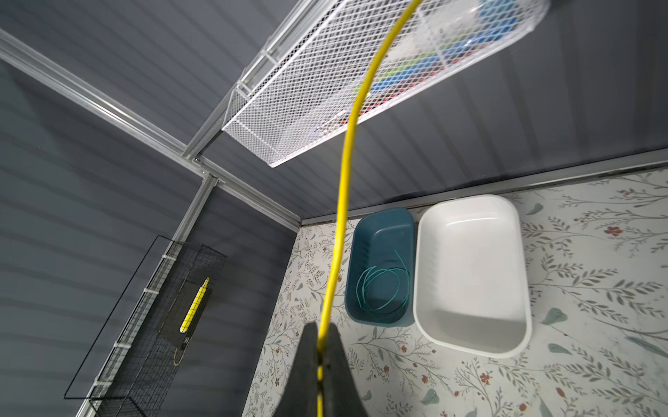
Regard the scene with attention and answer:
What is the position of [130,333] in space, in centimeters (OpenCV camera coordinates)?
(-48.1, 30.7, 59.1)

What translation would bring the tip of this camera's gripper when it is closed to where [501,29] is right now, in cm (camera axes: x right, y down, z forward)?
(14.3, -17.8, 8.9)

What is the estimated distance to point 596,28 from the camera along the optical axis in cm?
26.2

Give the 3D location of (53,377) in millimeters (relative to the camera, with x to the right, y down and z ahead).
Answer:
(-586, 358, 511)

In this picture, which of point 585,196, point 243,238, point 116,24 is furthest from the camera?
point 243,238

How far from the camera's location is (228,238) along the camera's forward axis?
0.81 meters

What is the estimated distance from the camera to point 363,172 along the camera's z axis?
60.2 cm

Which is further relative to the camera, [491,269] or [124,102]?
[124,102]

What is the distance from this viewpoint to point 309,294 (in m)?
0.73

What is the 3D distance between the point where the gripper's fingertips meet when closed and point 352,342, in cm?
52.7

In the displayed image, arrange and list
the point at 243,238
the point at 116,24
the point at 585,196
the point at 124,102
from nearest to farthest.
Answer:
the point at 585,196
the point at 116,24
the point at 124,102
the point at 243,238

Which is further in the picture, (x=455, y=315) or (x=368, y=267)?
(x=368, y=267)

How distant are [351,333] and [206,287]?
381 mm

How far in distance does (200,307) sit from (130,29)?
0.57 meters

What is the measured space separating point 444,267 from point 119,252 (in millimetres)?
792

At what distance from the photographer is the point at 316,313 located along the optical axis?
670 mm

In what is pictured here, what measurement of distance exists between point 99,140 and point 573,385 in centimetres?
103.8

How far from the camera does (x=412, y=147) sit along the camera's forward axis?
0.48 meters

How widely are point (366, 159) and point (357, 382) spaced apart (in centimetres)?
45.9

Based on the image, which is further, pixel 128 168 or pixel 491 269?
pixel 128 168

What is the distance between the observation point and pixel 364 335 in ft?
1.75

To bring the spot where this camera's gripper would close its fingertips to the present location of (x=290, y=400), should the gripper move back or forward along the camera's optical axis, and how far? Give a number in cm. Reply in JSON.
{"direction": "back", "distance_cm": 3.5}

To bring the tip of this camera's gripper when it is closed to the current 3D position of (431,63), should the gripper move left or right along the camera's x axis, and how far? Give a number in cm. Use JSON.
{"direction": "right", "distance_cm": 10.5}

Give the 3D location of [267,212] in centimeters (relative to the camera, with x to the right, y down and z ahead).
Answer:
(-21.2, 3.2, 91.2)

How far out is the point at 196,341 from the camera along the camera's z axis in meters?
0.70

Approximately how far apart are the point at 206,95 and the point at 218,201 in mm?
374

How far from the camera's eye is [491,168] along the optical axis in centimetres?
47.5
